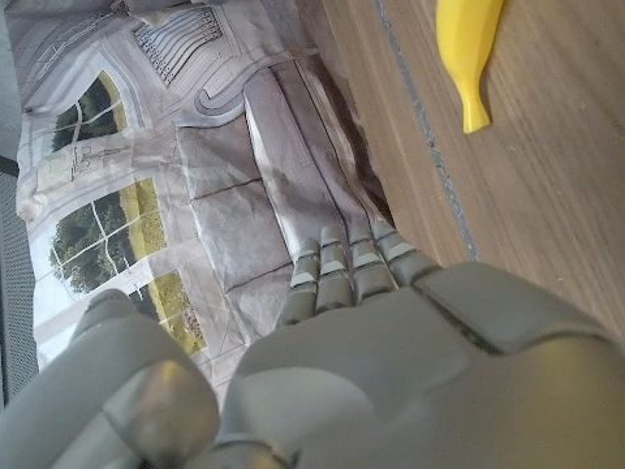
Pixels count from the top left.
- depth from camera for the surface at 168,245
A rough figure will do.
- 0.53 m
- Is the surface at 565,249 more remote from the camera than the surface at 214,197?
- nope
- Compute the norm of the vector from the surface at 507,84 to the surface at 168,245. A rough figure will do.
- 0.53 m
- What's the as-the-crow-flies distance from the surface at 447,170 to the surface at 505,192? A rough figure will do.
- 0.09 m
- Is the camera closer to the surface at 505,192 than to the surface at 507,84?
- nope
